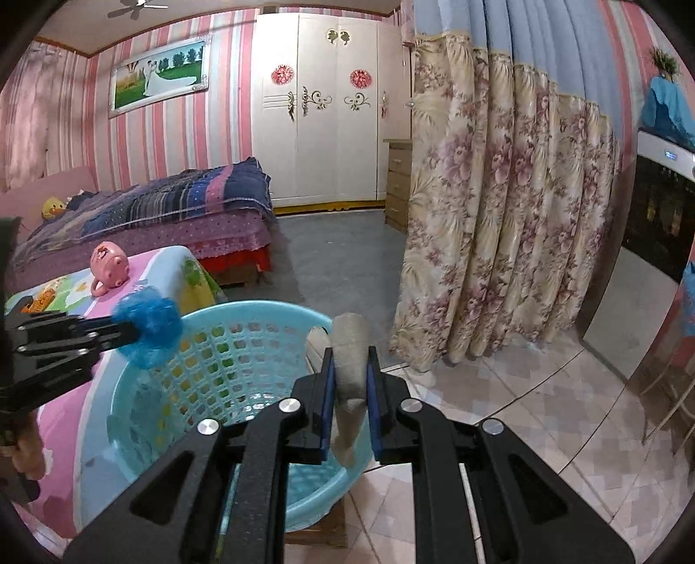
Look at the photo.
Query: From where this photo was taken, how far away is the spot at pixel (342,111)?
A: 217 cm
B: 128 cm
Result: A
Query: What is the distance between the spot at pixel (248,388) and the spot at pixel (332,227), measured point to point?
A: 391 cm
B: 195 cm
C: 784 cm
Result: B
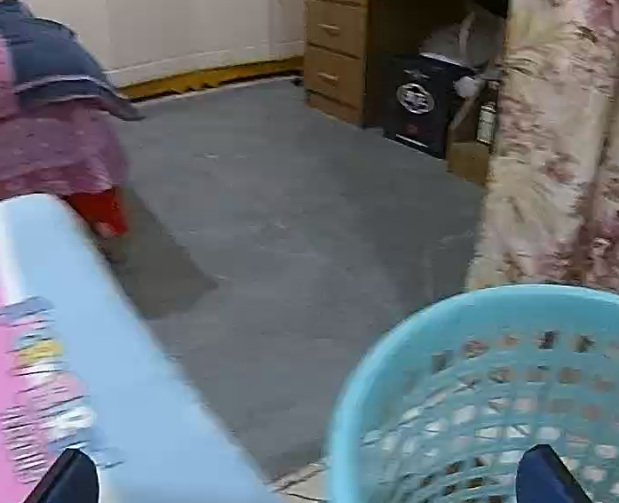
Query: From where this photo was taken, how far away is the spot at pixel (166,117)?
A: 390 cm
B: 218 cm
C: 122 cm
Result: B
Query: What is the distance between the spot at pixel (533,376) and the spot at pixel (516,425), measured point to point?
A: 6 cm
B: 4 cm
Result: B
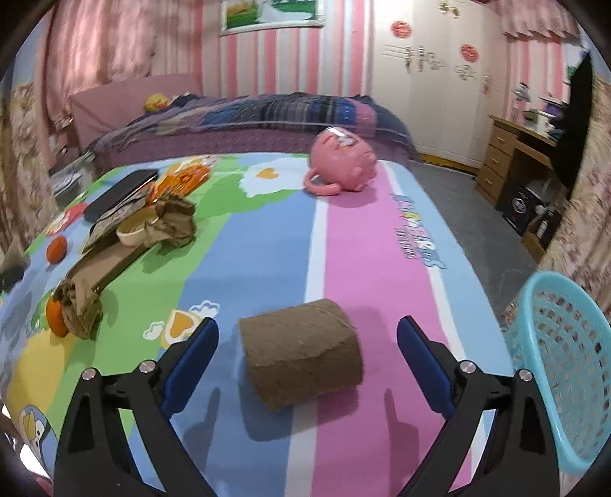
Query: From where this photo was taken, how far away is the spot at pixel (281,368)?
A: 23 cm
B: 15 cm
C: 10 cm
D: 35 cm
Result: C
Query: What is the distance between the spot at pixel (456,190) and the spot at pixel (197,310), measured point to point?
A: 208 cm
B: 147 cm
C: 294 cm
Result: A
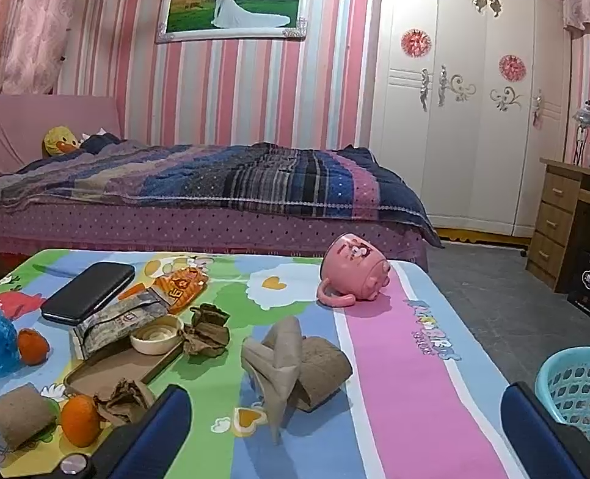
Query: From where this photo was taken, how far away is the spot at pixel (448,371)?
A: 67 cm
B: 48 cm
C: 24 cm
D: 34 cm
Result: D
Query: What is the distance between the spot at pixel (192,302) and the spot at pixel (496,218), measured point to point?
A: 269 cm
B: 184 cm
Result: A
